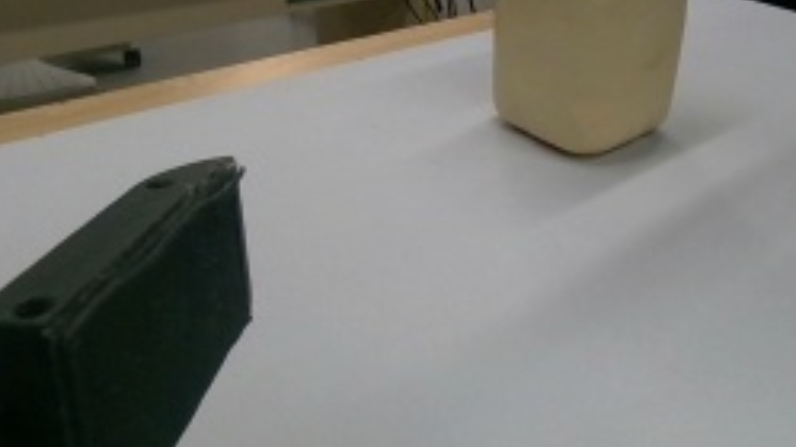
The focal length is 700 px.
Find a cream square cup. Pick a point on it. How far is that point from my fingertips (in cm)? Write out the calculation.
Where the fingertips would meet: at (546, 189), depth ≈ 11.4 cm
Cream square cup: at (599, 30), depth ≈ 33.1 cm
Ahead = object depth − fingertip depth = 33.1 − 11.4 = 21.7 cm
Right of the fingertips ≈ 4.4 cm
Down from the fingertips ≈ -6.2 cm
Total distance = √(ahead² + right² + down²) = √(21.7² + 4.4² + (-6.2)²) = 23.0 cm
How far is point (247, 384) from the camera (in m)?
0.22
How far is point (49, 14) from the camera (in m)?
1.27
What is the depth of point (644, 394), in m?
0.23
